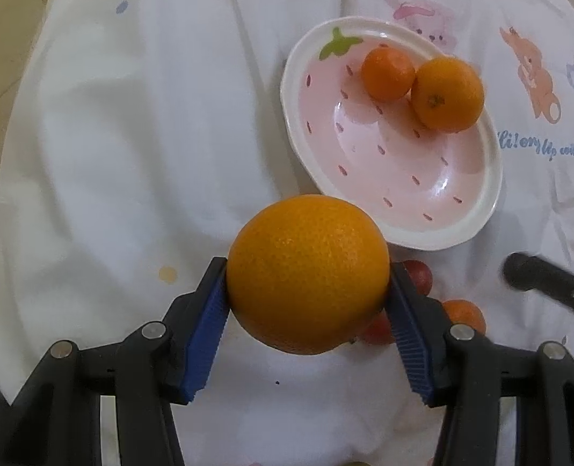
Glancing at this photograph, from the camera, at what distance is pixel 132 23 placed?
0.546 ft

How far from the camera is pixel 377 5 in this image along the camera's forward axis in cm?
25.6

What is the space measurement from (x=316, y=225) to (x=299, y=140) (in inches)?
4.24

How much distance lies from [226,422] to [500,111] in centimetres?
34.8

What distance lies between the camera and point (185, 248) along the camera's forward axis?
0.18m

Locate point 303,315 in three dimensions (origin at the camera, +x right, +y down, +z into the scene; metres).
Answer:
(0.005, 0.024, 0.096)

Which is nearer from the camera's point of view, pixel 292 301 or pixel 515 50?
pixel 292 301

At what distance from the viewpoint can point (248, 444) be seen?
16.0 centimetres

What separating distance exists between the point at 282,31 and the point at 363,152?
112 mm

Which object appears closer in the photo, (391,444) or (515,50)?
(391,444)

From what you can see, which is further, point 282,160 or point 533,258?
point 282,160

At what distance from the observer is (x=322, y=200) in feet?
0.36

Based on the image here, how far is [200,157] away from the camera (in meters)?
0.18

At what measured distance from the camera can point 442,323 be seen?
0.260 ft

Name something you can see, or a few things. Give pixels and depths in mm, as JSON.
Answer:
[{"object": "orange", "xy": [307, 274], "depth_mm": 95}]

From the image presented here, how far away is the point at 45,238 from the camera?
15.1 cm

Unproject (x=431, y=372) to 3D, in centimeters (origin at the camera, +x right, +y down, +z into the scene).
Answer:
(3.2, 3.3, 6.6)

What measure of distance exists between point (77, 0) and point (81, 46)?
0.226ft
